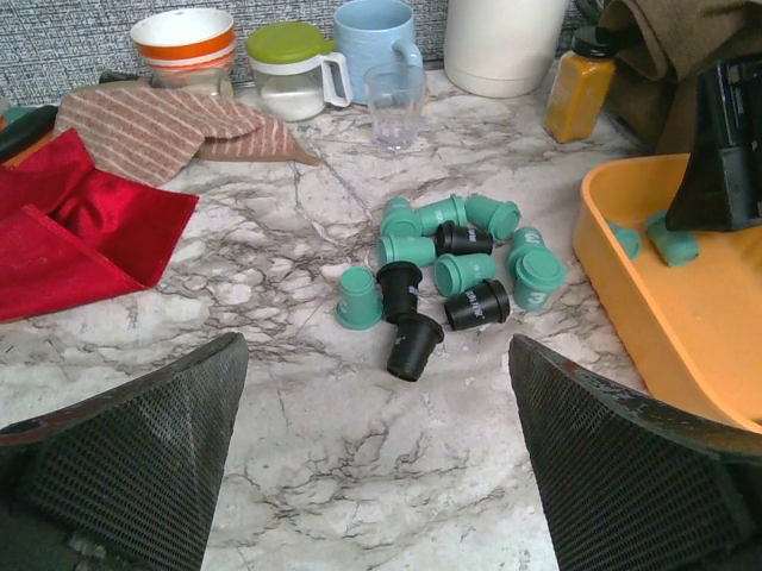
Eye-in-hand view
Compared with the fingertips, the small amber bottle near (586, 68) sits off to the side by 0.205 m right.
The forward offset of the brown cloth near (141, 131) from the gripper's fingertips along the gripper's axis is 0.332 m.
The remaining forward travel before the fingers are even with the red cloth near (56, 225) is 0.186 m.
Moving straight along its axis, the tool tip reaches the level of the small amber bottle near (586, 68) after 0.366 m.
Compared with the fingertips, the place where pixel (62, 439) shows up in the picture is lower.
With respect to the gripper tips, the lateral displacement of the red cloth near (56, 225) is 0.247 m left.
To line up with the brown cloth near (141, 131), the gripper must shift left.
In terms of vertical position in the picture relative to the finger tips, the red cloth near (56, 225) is further up.
